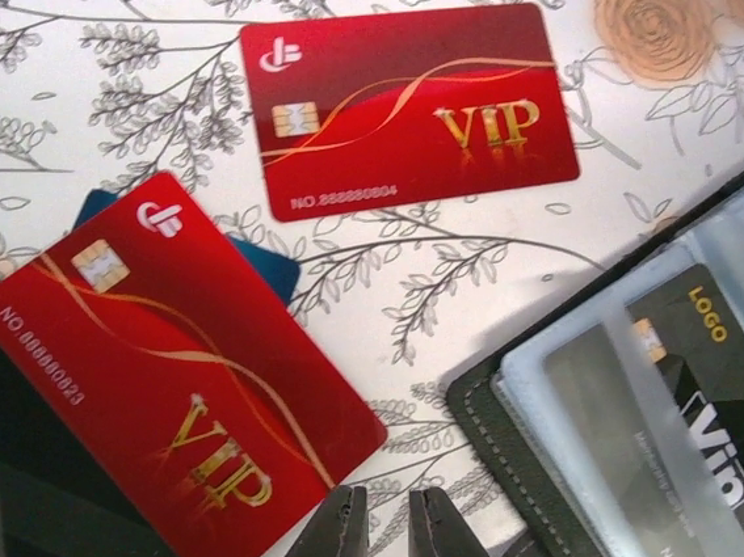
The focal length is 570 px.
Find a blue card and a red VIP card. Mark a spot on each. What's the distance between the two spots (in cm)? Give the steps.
Blue card: pixel (278, 269), depth ≈ 14.0 cm
Red VIP card: pixel (163, 350), depth ≈ 13.2 cm
Offset in the image plane ≈ 3.2 cm
Depth offset = 14.0 − 13.2 = 0.8 cm
Distance = √(offset in the image plane² + depth offset²) = √(3.2² + 0.8²) = 3.3 cm
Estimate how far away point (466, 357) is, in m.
0.145
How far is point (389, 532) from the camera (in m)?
0.136
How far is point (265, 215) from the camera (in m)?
0.142
